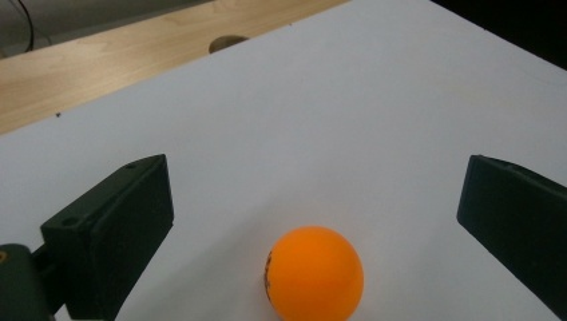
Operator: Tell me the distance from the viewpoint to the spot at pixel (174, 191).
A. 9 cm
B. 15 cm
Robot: B
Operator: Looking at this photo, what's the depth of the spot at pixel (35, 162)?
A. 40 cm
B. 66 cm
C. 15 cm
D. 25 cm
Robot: C
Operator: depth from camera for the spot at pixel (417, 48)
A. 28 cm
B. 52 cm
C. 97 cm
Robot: A
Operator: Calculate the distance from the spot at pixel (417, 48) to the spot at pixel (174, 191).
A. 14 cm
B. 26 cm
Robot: B
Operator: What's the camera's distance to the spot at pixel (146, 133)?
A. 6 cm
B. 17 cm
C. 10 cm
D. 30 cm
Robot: B
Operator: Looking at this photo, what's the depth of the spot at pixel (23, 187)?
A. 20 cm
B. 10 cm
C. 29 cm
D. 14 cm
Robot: D
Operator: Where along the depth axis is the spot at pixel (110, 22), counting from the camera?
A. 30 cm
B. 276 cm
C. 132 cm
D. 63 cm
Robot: C
